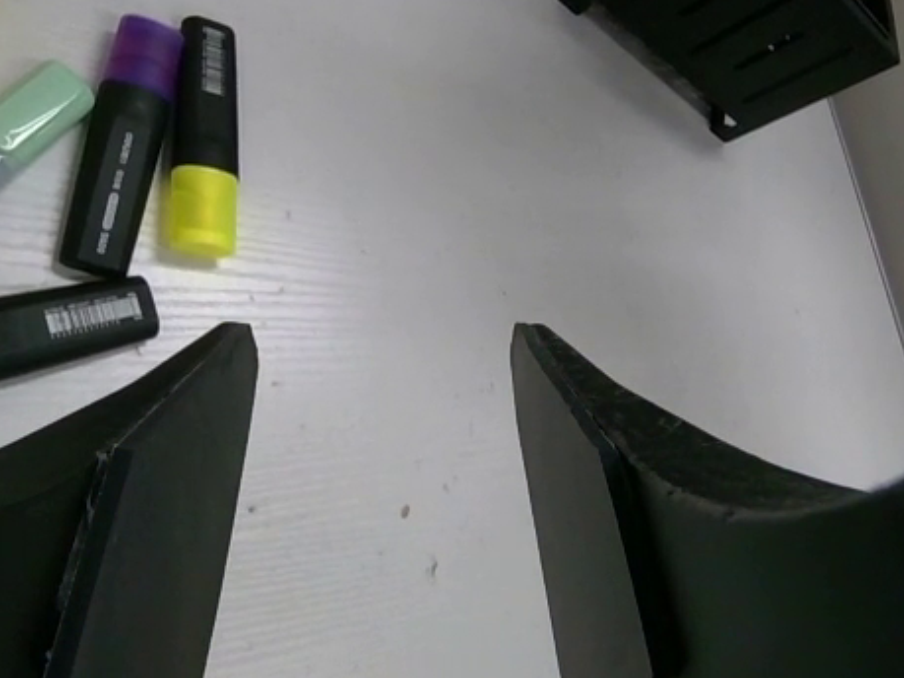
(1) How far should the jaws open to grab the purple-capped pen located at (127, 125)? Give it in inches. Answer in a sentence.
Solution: The physical width of the purple-capped pen located at (127, 125) comes out to 1.1 in.
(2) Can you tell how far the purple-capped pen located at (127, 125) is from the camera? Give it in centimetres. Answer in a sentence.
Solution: The purple-capped pen located at (127, 125) has a depth from the camera of 28.7 cm.
